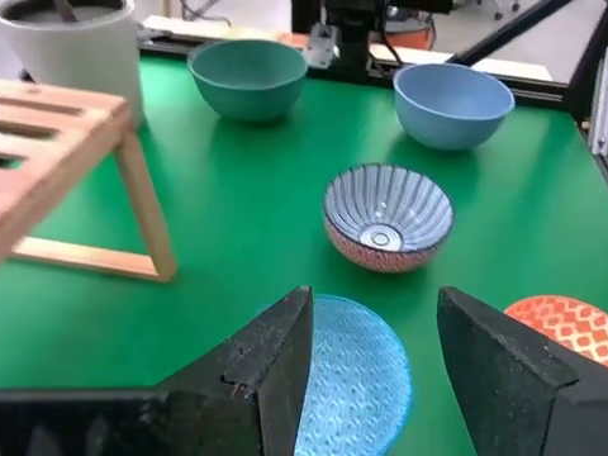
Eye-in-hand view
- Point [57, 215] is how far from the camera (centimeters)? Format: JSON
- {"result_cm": 43.3}
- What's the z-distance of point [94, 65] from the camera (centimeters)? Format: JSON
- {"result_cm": 45.1}
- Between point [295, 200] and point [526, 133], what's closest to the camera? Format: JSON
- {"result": "point [295, 200]"}
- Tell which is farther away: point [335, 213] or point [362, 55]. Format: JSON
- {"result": "point [362, 55]"}
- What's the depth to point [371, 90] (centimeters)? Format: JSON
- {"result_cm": 63.8}
